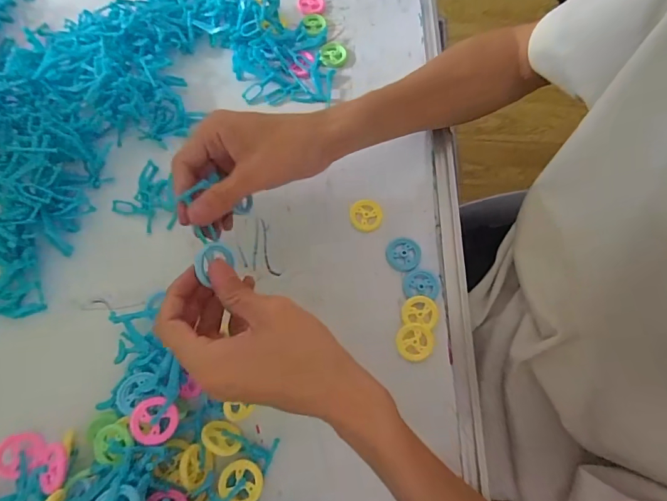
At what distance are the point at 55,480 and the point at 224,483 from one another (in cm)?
10.5

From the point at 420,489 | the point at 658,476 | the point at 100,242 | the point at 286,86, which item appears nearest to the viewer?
the point at 420,489

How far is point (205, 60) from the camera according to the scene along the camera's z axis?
42.0 centimetres

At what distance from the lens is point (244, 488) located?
0.904ft

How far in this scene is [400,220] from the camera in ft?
1.22

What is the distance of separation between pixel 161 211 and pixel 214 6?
22.1cm

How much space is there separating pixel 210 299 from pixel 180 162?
0.10 m

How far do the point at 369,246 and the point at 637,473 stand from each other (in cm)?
25.9

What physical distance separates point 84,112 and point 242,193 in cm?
20.5

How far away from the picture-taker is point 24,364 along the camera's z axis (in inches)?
12.94

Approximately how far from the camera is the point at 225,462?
0.920 ft

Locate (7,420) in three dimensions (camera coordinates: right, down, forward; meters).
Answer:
(-0.260, 0.135, 0.315)

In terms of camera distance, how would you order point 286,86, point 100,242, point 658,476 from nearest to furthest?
point 658,476, point 100,242, point 286,86

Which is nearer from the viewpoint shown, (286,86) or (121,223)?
(121,223)

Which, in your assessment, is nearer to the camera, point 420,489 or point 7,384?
point 420,489

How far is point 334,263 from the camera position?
1.189ft

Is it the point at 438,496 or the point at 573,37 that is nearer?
the point at 438,496

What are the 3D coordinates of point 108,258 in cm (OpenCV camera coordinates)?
(-19.9, 0.7, 35.0)

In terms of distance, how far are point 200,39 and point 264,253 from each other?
249 mm

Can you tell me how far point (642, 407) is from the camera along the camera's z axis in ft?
0.94

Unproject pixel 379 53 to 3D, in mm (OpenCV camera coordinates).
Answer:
(50, -212, 428)

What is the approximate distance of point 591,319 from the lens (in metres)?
0.34

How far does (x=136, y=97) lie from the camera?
0.36 metres
